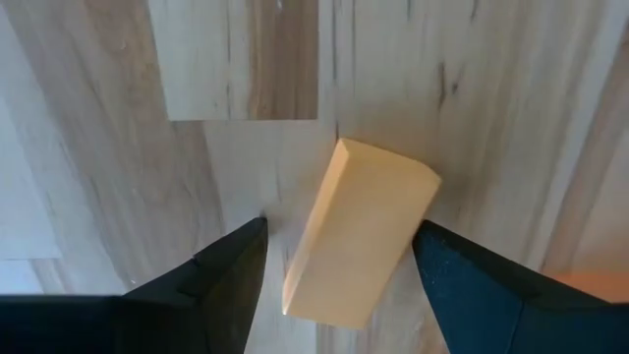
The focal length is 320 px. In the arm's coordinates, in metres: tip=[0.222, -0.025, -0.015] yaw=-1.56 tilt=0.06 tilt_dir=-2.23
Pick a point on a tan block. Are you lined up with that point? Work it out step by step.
Tan block: pixel (361, 234)
Going straight down, the gripper lands at: (346, 235)
Error right in the picture ≈ 0.003 m
Error up in the picture ≈ 0.007 m
Picture right, in the arm's axes = (cos(yaw), sin(yaw)) = (cos(-1.56), sin(-1.56)) = (0.011, -1.000)
Picture up, in the arm's axes = (-sin(yaw), cos(yaw)) = (1.000, 0.011)
Move = error right × picture right + error up × picture up = 0.003 × (0.011, -1.000) + 0.007 × (1.000, 0.011) = (0.007, -0.003) m
New position = tip + move = (0.222, -0.025) + (0.007, -0.003) = (0.229, -0.028) m
Length of the move = √(0.007² + (-0.003)²) = 0.008 m
Lined up (within 0.02 m)? 0.008 < 0.02, so yes
